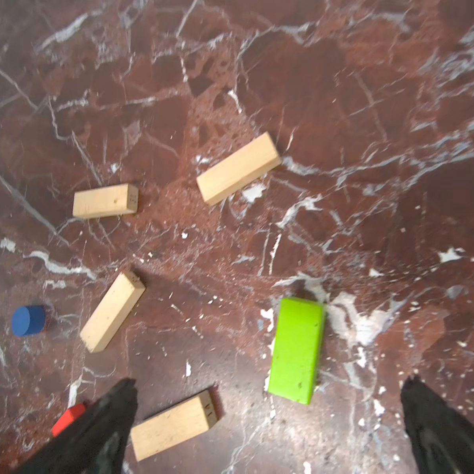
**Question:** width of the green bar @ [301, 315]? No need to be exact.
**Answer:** approx. 3 cm

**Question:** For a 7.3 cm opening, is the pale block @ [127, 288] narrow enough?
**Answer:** yep

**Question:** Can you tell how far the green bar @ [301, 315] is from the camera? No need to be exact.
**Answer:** approx. 18 cm

